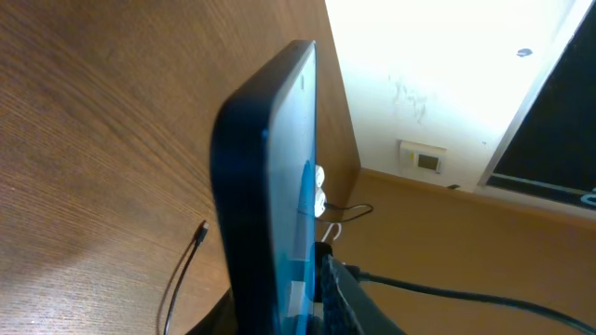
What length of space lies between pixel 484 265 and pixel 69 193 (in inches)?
38.35

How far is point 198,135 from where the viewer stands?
35.9 centimetres

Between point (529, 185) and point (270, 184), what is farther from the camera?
point (529, 185)

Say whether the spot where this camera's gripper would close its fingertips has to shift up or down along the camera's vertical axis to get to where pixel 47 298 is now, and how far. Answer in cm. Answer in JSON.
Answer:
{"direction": "down", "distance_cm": 7.6}

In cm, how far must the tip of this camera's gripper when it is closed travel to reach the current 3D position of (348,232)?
94.1

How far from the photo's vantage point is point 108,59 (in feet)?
0.814

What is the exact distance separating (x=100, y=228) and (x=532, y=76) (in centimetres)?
67.7

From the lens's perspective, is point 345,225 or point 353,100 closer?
point 353,100

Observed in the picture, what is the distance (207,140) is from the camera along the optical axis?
0.374 meters

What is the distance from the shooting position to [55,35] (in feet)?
0.702

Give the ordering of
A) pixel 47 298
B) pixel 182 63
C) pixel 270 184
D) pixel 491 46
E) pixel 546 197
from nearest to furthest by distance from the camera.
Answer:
pixel 270 184, pixel 47 298, pixel 182 63, pixel 491 46, pixel 546 197

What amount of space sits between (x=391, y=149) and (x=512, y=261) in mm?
457

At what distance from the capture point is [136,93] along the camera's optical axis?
277 mm

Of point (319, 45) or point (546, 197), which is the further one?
point (546, 197)

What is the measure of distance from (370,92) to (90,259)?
24.78 inches

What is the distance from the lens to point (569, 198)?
31.16 inches

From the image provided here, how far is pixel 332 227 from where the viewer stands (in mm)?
950

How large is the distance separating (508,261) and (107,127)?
1.001 meters

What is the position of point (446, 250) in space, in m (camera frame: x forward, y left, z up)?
(0.897, -0.441, -0.247)

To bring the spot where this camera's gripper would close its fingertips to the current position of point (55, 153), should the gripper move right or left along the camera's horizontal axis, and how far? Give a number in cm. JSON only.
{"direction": "left", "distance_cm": 18.7}

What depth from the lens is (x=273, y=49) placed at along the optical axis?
449mm

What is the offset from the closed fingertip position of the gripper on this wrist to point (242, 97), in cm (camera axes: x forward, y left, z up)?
(-4.3, 0.9, 4.6)

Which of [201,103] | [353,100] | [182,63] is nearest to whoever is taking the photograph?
[182,63]

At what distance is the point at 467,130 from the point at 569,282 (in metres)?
0.506

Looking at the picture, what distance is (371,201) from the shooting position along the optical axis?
103.3 centimetres

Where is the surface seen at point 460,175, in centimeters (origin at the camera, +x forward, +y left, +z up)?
(88.2, -47.4, -2.2)

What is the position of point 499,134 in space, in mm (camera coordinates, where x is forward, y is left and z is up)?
(676, -453, 76)
